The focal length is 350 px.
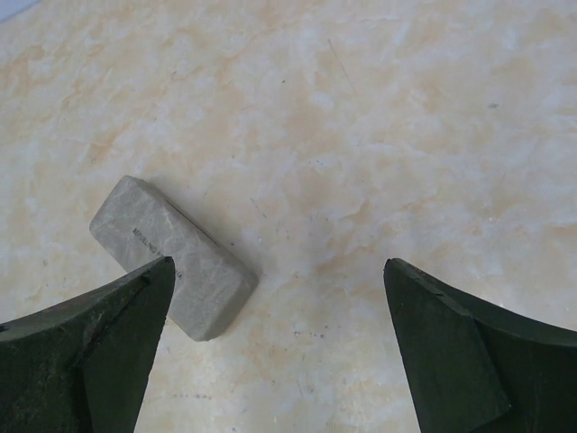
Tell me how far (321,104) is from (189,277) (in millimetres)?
185

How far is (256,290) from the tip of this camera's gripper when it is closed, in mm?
155

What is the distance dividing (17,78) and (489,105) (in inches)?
21.64

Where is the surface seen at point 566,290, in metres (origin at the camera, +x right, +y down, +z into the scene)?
(0.182, 0.047, 0.229)

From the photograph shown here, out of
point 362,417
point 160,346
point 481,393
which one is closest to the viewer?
point 481,393

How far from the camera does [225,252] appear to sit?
297mm

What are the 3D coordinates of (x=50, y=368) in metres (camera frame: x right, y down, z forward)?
(-0.049, 0.030, 0.071)

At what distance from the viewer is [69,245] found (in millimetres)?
372

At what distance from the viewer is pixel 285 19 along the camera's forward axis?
0.341 meters

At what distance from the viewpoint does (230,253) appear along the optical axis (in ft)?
0.998

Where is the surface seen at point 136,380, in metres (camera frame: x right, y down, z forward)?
(-0.049, 0.052, 0.113)

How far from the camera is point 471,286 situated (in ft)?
0.810

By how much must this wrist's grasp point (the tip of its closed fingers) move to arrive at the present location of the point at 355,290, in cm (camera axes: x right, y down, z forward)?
(5.5, 3.4, 12.2)

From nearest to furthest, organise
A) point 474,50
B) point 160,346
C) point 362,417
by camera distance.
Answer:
1. point 362,417
2. point 474,50
3. point 160,346

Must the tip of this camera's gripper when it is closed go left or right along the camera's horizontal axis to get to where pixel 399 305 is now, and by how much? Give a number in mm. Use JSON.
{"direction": "right", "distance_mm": 45}

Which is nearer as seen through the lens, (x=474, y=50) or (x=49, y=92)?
(x=474, y=50)

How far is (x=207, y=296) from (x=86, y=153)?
0.241 m

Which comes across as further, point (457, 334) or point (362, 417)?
point (362, 417)

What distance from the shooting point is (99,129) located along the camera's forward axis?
0.391 m

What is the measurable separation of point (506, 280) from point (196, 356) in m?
0.249

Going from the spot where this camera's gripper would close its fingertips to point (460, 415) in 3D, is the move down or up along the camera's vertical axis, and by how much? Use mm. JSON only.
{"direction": "down", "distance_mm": 29}

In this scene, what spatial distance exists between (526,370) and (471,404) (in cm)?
2.4

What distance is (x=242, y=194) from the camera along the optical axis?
0.318 m

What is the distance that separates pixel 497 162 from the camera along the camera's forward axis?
10.12 inches

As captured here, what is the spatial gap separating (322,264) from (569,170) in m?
0.186

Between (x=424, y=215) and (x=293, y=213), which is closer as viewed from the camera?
(x=424, y=215)

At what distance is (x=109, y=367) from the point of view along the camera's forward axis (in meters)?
0.095
